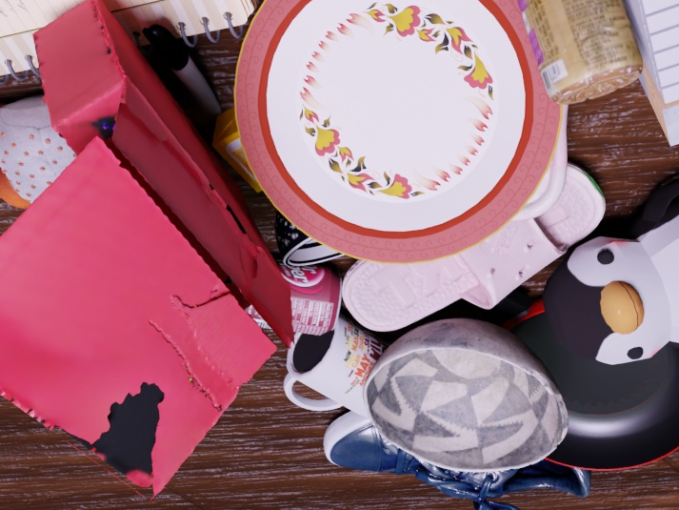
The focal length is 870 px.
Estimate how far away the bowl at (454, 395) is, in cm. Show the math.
Opposite edges: (365, 398), (563, 398)
Physical span parallel to the image plane ≈ 18.1 cm
Span in the image = 563 - 365 = 198 px
Depth = focal length · physical span / span in the image = 870 · 18.1 / 198 = 79.5 cm
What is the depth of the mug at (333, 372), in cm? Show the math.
Opposite edges: (339, 316), (339, 408)
Physical span parallel to the image plane ≈ 9.0 cm
Span in the image = 408 - 316 = 92 px
Depth = focal length · physical span / span in the image = 870 · 9.0 / 92 = 85.1 cm
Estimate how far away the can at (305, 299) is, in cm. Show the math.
Opposite edges: (246, 308), (339, 308)
Physical span parallel to the image plane ≈ 8.5 cm
Span in the image = 339 - 246 = 93 px
Depth = focal length · physical span / span in the image = 870 · 8.5 / 93 = 79.5 cm
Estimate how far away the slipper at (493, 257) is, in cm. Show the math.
Opposite edges: (353, 317), (604, 203)
Physical span parallel to the image plane ≈ 23.1 cm
Span in the image = √((604 - 353)² + (317 - 203)²) = 276 px
Depth = focal length · physical span / span in the image = 870 · 23.1 / 276 = 72.8 cm
